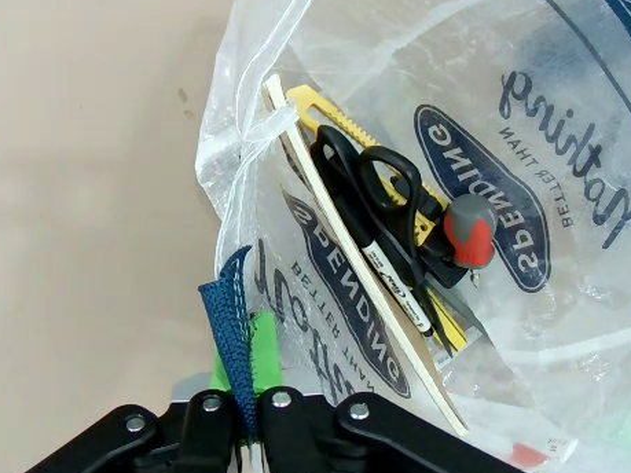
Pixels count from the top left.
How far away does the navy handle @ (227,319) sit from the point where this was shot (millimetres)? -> Around 123 mm.
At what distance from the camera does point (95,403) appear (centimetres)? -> Around 33.5 cm.
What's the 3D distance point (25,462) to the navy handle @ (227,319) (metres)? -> Around 0.331 m.
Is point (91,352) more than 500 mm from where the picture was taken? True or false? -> False.
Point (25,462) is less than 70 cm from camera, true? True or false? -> True.
